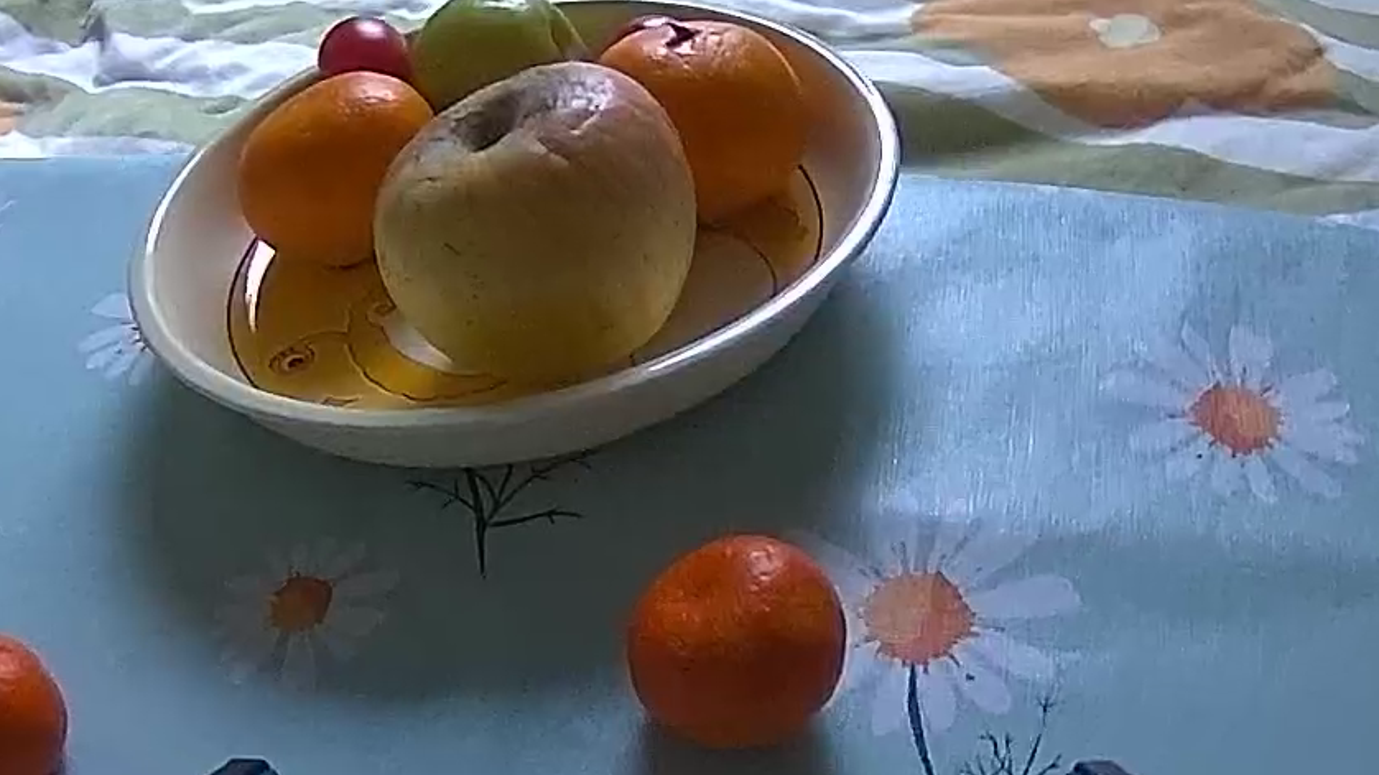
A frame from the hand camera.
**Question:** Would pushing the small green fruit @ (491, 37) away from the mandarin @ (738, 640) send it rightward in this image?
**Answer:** No

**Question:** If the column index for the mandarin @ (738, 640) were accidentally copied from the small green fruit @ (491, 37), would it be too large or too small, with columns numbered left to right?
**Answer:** Too small

